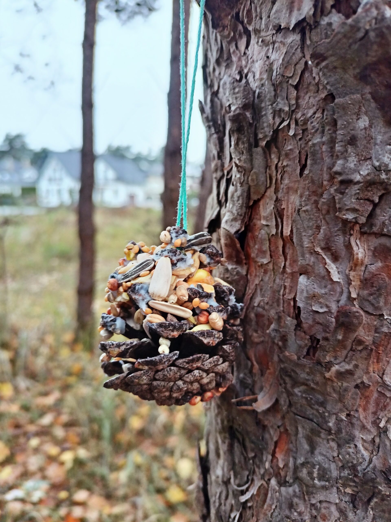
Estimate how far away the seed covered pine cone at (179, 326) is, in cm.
14.5
